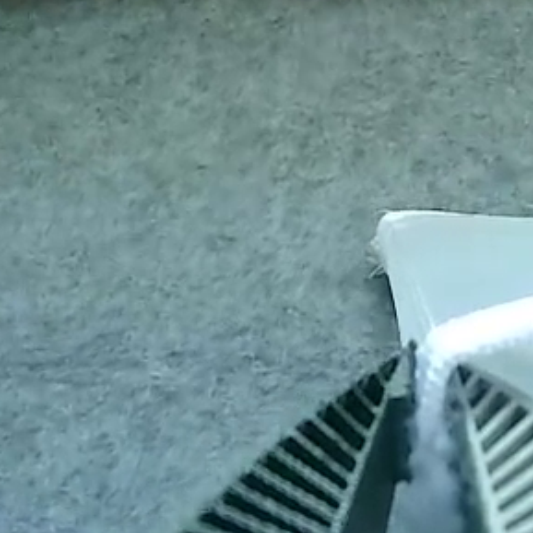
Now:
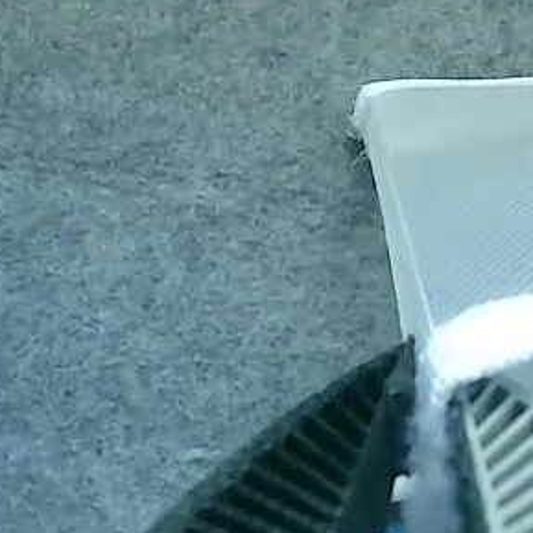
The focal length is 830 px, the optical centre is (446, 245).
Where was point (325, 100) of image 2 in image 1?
[273, 273]
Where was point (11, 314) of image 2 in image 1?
out of view
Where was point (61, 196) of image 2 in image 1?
[13, 398]
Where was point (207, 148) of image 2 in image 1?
[162, 331]
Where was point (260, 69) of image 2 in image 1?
[209, 254]
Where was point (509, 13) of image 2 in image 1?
[436, 175]
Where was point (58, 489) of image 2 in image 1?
out of view
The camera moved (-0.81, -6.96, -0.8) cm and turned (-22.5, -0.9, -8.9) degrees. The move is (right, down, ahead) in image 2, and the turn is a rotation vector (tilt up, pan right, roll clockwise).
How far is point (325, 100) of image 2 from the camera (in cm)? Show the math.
Match in image 1: (273, 273)
Lens distortion: small
Without the rotation = (273, 273) rotated by (22.5, 0.9, 8.9) degrees = (299, -94)
Parallax in y = -94 − 100 = -194 px
Pixels from centre = -94 − 245 = -339 px
Depth = (focal length × move down − pixels from centre × move ahead) ÷ parallax = (830 × (-6.96) − (-339) × (-0.8)) ÷ (-194) = (-5776.8 − 271.2) ÷ (-194) = -6048 ÷ (-194) = 31.2 cm
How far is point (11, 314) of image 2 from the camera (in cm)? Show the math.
Match in image 1: out of view, so can't triangulate
Estimated depth ≈ 29.8 cm
